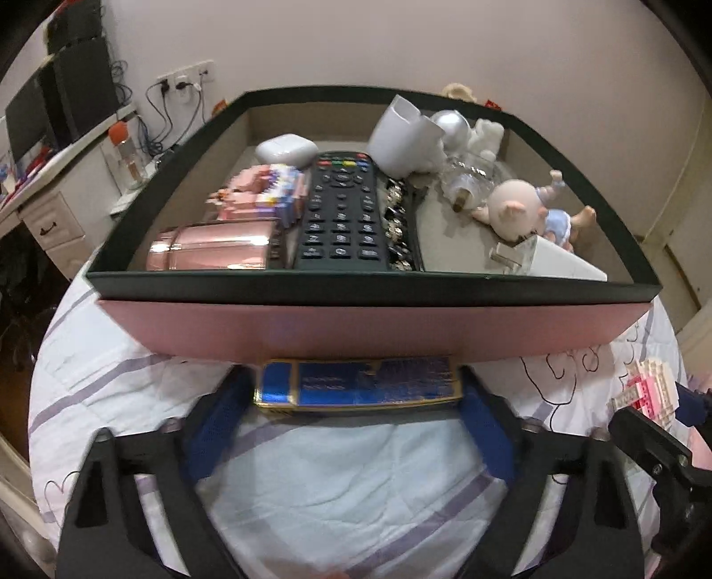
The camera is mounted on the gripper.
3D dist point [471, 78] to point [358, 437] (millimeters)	1186
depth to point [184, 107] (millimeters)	721
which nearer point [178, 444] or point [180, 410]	point [178, 444]
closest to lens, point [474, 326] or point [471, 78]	point [474, 326]
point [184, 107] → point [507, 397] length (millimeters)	1191
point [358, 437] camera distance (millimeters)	95
